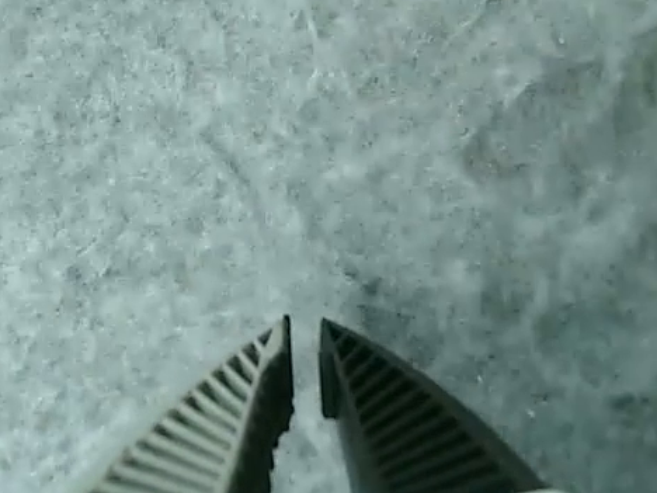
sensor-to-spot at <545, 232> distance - 149 mm
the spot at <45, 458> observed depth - 173 mm
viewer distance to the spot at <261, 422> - 105 mm
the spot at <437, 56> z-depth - 163 mm
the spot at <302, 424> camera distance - 155 mm
